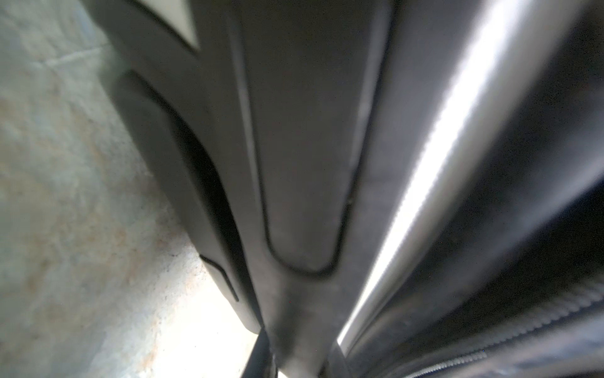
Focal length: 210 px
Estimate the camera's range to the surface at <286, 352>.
6.8 cm
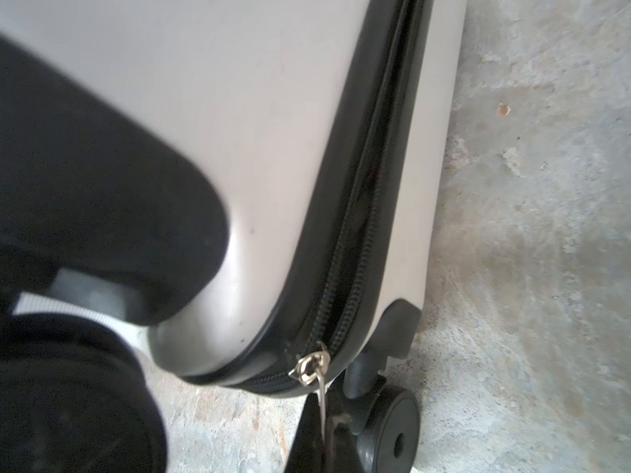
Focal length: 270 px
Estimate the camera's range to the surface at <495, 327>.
16.0 cm
